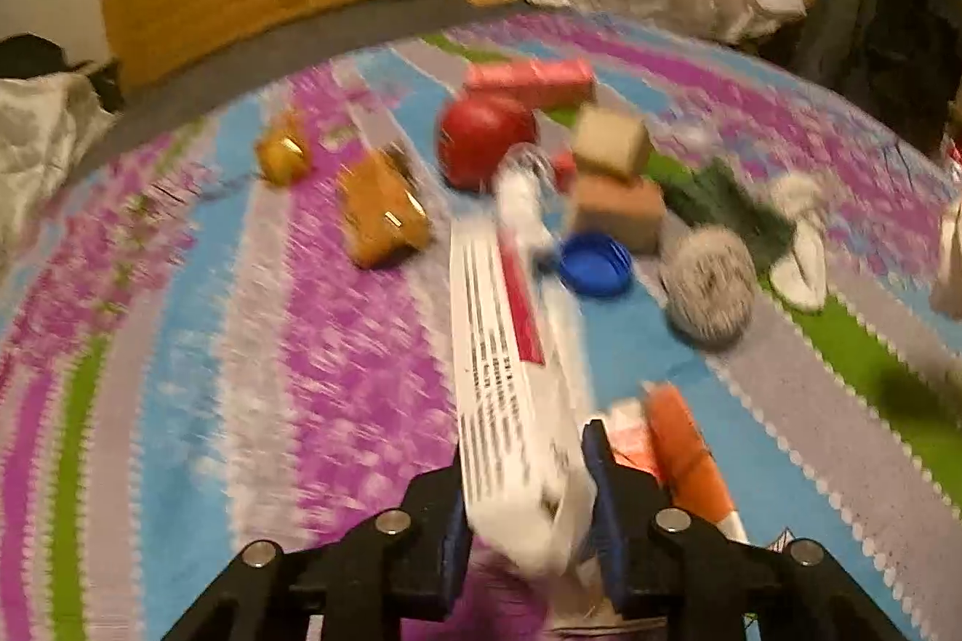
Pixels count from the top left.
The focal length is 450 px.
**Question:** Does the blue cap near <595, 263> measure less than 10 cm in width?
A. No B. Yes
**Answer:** B

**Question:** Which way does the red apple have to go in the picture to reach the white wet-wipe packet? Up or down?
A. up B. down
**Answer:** B

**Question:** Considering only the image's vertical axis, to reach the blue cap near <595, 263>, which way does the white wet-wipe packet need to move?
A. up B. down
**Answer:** A

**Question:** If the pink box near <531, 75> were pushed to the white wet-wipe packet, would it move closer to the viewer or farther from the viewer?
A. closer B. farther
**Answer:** A

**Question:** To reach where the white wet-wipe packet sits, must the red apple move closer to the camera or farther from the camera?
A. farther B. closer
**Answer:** B

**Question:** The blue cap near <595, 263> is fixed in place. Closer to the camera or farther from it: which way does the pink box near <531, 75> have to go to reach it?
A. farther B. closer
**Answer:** B

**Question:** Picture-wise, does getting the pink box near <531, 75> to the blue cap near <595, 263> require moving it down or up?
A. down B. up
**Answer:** A

